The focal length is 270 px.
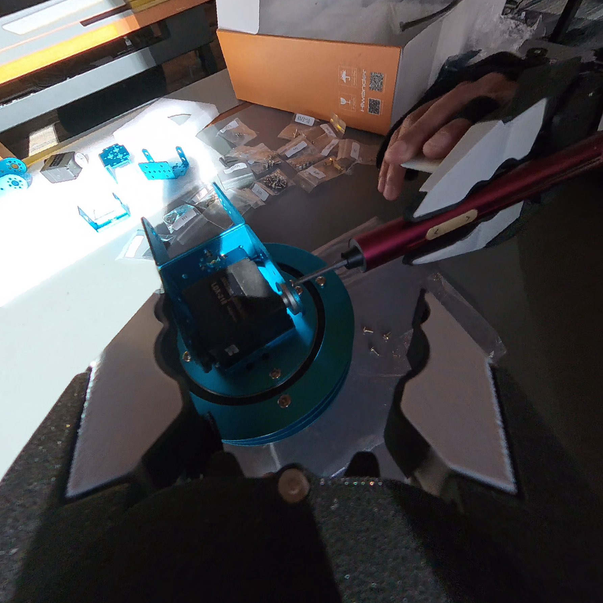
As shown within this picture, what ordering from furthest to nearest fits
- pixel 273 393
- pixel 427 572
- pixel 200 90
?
pixel 200 90 → pixel 273 393 → pixel 427 572

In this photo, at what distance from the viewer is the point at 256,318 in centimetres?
12.6

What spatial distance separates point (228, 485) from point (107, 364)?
0.190 ft

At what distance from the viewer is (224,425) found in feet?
0.41

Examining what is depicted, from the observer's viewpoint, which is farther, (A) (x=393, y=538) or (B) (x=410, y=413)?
(B) (x=410, y=413)

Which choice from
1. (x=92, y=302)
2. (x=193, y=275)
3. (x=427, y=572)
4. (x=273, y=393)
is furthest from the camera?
(x=92, y=302)

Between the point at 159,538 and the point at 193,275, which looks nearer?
the point at 159,538

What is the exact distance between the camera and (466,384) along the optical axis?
78mm

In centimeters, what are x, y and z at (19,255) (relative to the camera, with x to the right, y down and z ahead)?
(-34.2, -5.4, 32.5)

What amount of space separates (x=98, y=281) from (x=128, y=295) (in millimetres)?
48

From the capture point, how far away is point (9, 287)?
0.30 metres

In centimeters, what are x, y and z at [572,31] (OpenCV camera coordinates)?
(187.1, -185.9, 199.1)

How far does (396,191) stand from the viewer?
0.751 feet

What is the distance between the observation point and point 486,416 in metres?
0.07

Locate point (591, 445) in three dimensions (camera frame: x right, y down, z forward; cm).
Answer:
(17.5, 8.8, 16.5)

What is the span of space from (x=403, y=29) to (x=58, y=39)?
3.405ft

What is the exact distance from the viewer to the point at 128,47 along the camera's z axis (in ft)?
3.15

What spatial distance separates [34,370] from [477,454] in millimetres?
337

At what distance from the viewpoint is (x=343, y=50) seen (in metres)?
0.31

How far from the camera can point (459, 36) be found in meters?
0.37

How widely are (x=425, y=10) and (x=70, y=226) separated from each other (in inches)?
21.28

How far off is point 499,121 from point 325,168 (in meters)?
0.22

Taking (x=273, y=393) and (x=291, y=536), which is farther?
(x=273, y=393)
